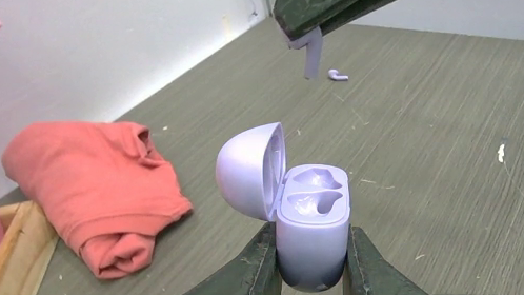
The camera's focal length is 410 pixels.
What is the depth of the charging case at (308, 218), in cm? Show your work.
Real size ≈ 4.7 cm
Edge pixels: (245, 131), (343, 265)
Size in the image = sqrt((343 - 245)^2 + (265 - 131)^2) = 166 px
Distance from the camera = focal length * real size / size in the image = 410 * 4.7 / 166 = 11.6 cm
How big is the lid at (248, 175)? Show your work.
Real size ≈ 2.6 cm
Edge pixels: (239, 210), (261, 127)
Size in the image = sqrt((261 - 239)^2 + (210 - 127)^2) = 86 px
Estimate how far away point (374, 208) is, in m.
0.42
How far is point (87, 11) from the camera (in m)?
0.60
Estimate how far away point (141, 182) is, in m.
0.46
